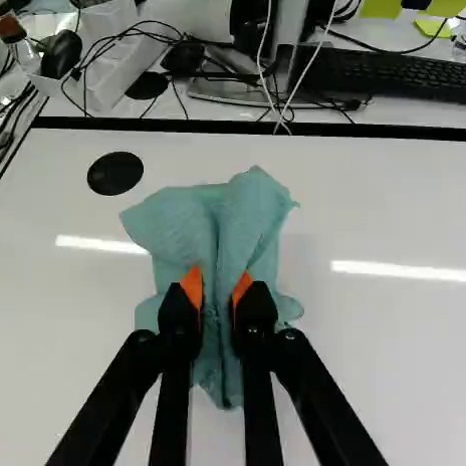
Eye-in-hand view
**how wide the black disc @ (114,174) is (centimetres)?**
8.9 cm

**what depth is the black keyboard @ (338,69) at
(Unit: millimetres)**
432 mm

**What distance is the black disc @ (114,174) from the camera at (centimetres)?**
37.9 cm

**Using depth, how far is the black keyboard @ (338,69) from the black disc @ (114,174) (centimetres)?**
43.8 cm

